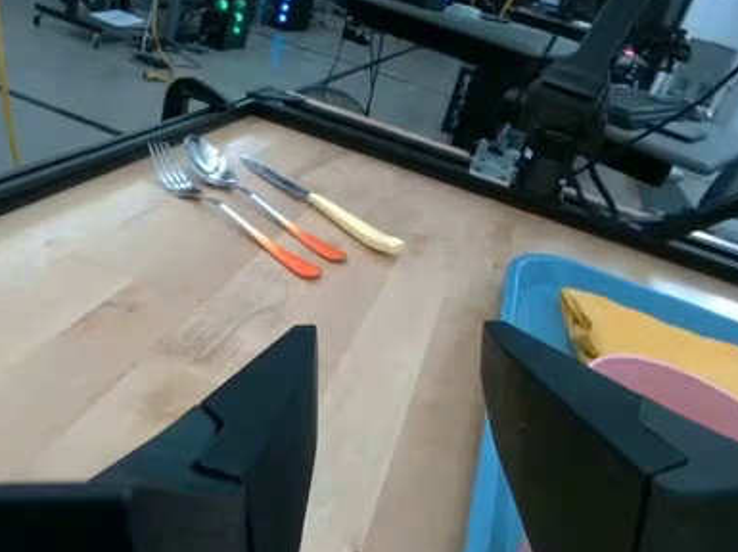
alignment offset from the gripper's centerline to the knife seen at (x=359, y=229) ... right 0.3 in and down 5.0 in
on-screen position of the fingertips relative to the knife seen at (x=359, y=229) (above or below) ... below
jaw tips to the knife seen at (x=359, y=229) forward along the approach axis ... 16.4 in
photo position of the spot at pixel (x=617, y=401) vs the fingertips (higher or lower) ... lower
